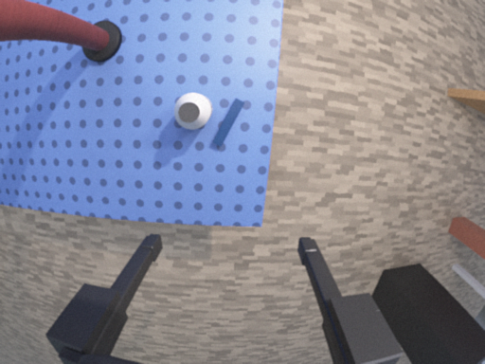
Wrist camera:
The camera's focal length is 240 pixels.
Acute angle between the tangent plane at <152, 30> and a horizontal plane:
0 degrees
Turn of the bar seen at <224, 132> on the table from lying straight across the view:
62 degrees
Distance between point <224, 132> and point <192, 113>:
14cm
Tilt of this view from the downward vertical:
20 degrees
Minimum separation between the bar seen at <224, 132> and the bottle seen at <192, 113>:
3cm
